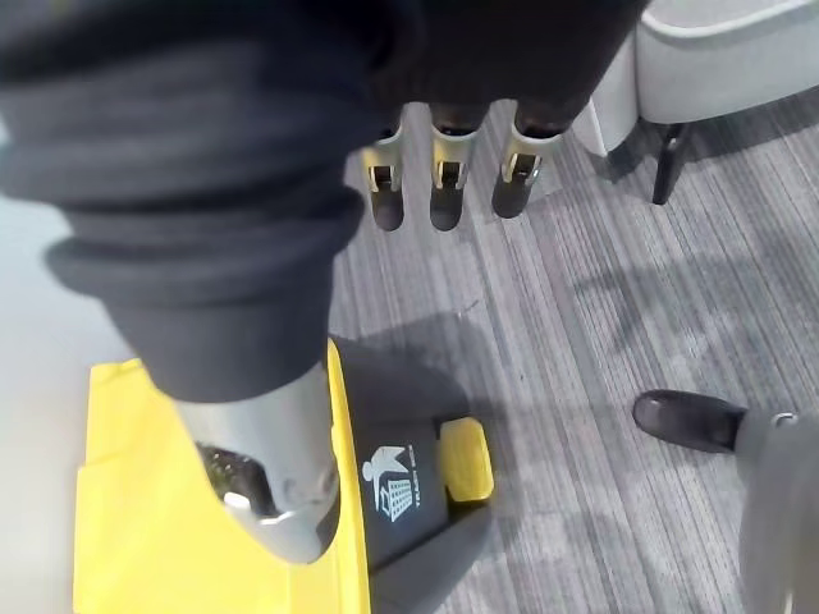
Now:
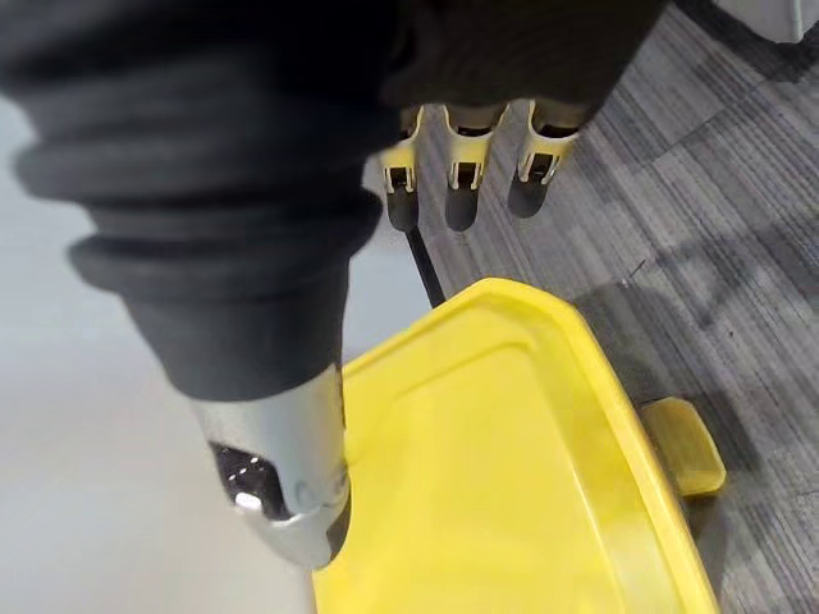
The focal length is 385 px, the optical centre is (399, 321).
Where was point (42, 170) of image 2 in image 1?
on the gripper
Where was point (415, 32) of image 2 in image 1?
on the gripper
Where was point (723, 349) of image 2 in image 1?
[514, 388]
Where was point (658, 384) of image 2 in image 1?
[465, 405]
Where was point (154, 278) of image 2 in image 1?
on the gripper
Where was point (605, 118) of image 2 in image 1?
[478, 168]
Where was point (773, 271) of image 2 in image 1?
[560, 334]
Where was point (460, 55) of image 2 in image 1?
on the gripper
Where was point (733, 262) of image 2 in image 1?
[536, 320]
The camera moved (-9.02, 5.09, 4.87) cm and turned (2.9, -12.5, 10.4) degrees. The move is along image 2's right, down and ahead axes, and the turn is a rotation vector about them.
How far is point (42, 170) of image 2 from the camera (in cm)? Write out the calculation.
Match in image 1: it moves with the camera, so can't triangulate
Estimated depth ≈ 4.6 cm
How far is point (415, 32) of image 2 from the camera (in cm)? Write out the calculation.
Match in image 1: it moves with the camera, so can't triangulate
Estimated depth ≈ 5.0 cm
